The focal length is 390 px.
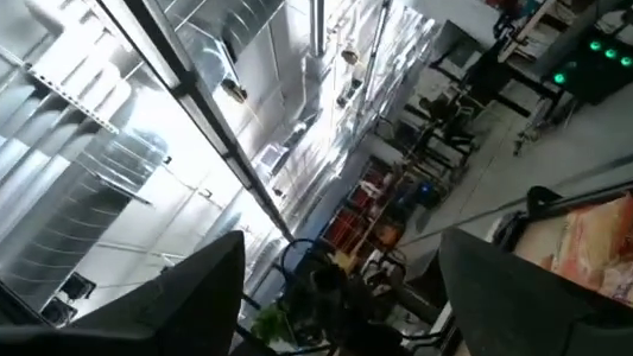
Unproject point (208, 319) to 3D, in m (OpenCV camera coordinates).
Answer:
(-0.020, 0.026, 0.070)

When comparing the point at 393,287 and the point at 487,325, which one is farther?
the point at 393,287

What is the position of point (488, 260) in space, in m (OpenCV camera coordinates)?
(0.037, 0.018, 0.084)

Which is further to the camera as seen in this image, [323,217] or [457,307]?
[323,217]

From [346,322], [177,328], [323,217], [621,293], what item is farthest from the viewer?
[323,217]

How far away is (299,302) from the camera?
0.622 meters

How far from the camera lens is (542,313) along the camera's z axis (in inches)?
2.65

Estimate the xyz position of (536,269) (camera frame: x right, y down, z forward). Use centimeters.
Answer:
(4.4, 1.9, 7.9)

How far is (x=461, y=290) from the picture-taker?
0.093 metres

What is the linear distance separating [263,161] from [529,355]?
404.4cm

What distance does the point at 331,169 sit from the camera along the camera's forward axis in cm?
438.7

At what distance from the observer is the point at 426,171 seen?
435.7 centimetres

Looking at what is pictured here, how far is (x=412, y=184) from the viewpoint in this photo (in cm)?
437.1

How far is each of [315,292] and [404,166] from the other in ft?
12.822

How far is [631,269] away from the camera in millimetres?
378

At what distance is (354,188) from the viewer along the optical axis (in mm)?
4456

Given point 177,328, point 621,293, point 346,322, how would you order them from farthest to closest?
point 346,322
point 621,293
point 177,328

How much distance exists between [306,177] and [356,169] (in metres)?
0.602

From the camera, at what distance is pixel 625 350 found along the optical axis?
0.052m

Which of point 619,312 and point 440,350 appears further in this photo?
point 440,350

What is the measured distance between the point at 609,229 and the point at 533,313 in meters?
0.489

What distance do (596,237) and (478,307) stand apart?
0.476m
